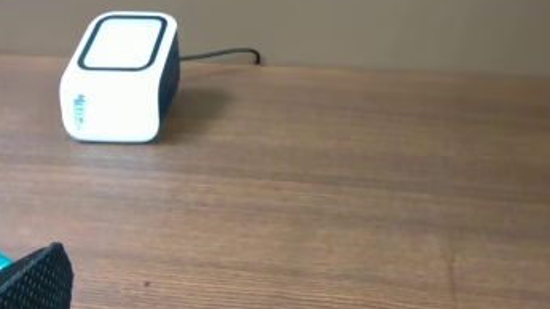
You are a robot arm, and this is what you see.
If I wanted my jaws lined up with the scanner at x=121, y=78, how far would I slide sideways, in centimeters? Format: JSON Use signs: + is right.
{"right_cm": -17.9}

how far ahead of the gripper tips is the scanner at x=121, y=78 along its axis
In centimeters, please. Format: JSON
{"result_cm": 34.7}

